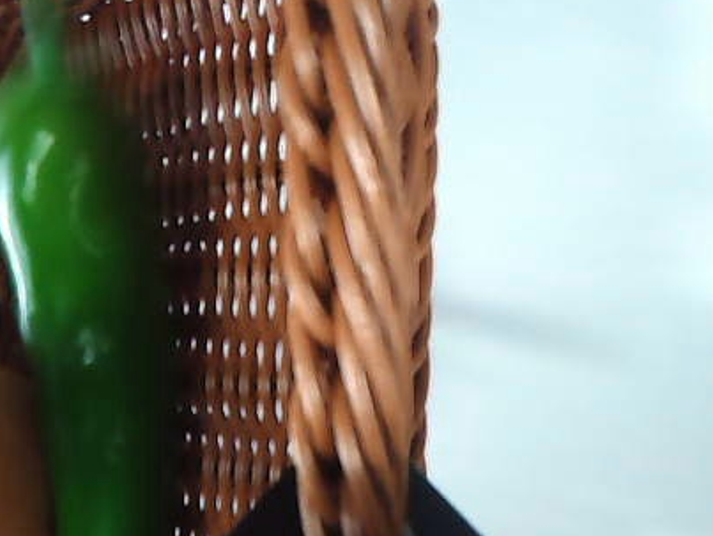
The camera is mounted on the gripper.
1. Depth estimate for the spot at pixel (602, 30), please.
~28.1 cm
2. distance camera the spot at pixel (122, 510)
~18.0 cm
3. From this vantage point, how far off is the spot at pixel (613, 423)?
~24.7 cm
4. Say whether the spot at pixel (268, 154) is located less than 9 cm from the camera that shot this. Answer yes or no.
No
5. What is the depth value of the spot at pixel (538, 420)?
~26.0 cm
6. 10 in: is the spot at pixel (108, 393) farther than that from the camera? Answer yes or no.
No
